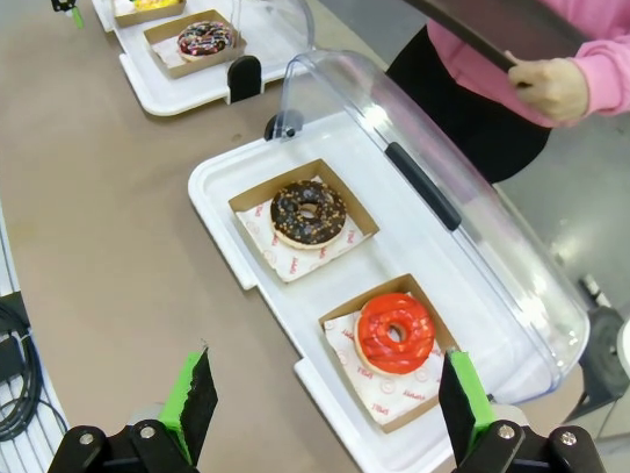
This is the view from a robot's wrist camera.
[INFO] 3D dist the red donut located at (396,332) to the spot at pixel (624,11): 54.8 centimetres
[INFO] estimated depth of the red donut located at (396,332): 45.7 centimetres
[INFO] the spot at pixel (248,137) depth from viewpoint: 59.3 centimetres
